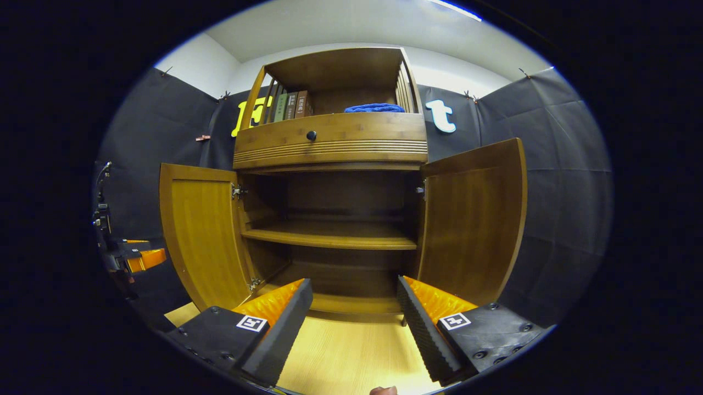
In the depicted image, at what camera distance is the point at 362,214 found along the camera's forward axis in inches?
10.75

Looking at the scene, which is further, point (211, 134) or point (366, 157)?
point (211, 134)

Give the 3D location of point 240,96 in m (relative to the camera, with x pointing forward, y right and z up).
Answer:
(0.249, -0.234, 0.251)

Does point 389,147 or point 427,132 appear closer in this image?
point 389,147

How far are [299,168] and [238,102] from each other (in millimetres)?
292

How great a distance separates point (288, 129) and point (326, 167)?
0.056 meters

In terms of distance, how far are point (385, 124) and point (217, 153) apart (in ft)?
1.034

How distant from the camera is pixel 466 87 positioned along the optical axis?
1.049ft

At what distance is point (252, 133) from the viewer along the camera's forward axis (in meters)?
0.140

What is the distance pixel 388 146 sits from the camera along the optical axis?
0.448ft

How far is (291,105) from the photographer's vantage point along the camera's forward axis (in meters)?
0.217

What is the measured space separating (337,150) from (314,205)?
15.7cm

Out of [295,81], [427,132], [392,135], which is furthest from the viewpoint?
[427,132]

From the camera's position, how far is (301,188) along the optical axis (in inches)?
10.97

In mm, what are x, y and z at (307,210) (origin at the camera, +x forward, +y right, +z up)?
(279, -73, -16)

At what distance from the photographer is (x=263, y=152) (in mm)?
142

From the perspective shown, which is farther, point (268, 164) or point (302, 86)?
point (302, 86)

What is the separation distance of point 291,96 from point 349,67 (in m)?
0.102

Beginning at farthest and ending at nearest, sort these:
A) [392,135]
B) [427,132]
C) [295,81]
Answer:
[427,132] → [295,81] → [392,135]

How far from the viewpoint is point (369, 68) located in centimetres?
19.7

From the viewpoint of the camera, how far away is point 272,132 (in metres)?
0.140

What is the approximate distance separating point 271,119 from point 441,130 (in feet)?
1.094

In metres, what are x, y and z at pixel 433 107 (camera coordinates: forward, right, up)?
(0.318, 0.184, 0.242)
